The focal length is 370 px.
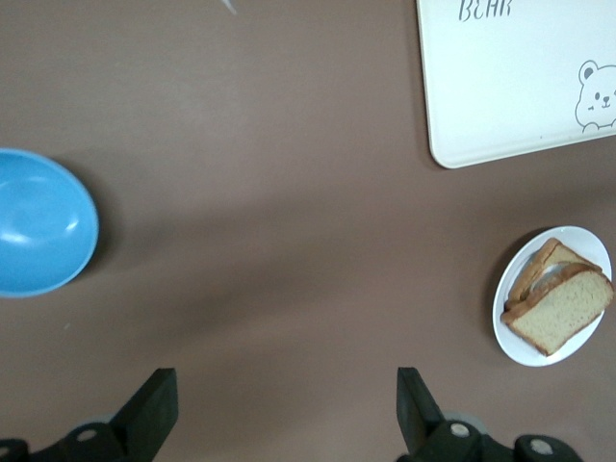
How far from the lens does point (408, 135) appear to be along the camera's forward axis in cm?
47.4

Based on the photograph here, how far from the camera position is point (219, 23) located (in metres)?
0.391

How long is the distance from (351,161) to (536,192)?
299 mm

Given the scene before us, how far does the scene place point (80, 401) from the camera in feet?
1.402

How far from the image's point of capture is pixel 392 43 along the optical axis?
44.5 cm

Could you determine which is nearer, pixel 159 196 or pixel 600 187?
pixel 159 196

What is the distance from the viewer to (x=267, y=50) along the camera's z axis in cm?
40.9

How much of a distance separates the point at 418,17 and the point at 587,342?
603 mm

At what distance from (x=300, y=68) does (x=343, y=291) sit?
0.277m

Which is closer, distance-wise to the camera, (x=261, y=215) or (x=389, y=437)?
(x=261, y=215)

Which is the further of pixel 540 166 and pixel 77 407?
pixel 540 166

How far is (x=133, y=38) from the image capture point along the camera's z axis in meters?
0.372

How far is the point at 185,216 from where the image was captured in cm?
41.9

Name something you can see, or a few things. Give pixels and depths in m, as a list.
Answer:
- plate (525,347): 0.571 m

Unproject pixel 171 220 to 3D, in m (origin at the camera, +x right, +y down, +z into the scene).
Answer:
(-0.156, -0.016, 0.416)

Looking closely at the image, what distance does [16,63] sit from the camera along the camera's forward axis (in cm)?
35.0

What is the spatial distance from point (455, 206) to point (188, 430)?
1.511 ft

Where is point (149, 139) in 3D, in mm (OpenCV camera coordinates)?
(-171, -102, 394)
